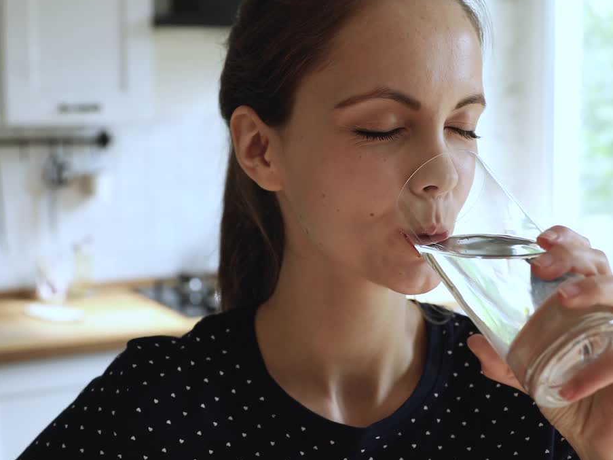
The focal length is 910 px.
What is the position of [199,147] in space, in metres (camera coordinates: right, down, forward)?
(-0.38, -0.29, 3.24)

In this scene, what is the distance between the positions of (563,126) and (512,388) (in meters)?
2.50

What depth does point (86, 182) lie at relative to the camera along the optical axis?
3082mm

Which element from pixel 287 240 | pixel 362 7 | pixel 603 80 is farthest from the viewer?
pixel 603 80

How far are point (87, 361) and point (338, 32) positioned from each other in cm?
163

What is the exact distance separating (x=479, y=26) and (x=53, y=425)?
73 cm

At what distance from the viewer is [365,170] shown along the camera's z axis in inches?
37.4

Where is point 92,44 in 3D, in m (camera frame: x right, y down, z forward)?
(-0.63, -0.55, 2.72)

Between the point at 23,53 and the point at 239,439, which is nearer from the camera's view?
the point at 239,439

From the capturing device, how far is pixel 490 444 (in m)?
1.10

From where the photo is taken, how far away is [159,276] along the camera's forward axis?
3.24m

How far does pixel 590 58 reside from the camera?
323cm

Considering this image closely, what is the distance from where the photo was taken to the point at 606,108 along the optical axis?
3114 millimetres

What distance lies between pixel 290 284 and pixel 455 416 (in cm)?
27

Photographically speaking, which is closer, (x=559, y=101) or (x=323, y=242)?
(x=323, y=242)

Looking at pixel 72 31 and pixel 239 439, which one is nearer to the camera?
pixel 239 439

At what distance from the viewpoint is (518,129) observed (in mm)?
3598

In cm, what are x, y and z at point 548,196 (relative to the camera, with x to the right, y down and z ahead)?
(93, -13, 346)

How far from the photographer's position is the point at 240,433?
110cm

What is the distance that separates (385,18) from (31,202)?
7.45 feet

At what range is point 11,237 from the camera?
301 cm

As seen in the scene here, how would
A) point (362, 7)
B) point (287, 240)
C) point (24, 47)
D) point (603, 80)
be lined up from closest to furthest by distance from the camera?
1. point (362, 7)
2. point (287, 240)
3. point (24, 47)
4. point (603, 80)

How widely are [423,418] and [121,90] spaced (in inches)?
76.0
